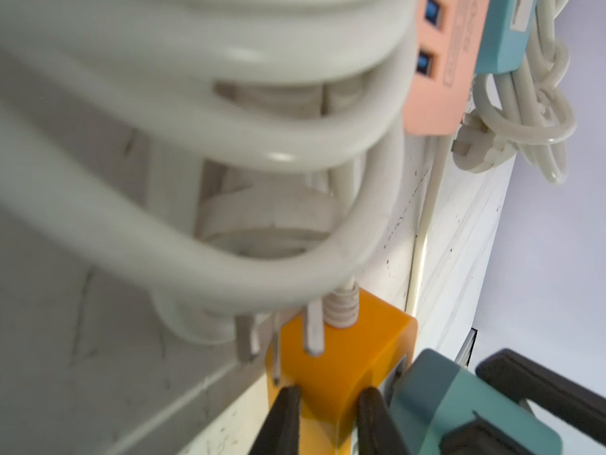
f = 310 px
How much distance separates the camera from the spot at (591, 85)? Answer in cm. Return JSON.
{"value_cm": 35.3}
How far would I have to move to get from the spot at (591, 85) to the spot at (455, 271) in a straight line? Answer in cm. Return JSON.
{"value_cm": 30.0}
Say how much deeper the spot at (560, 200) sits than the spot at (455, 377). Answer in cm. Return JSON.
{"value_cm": 29.5}
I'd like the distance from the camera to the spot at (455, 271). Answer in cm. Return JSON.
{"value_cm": 29.7}
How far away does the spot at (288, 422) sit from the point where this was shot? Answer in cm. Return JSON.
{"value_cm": 7.7}
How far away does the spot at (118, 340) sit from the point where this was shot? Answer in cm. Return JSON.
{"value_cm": 6.8}
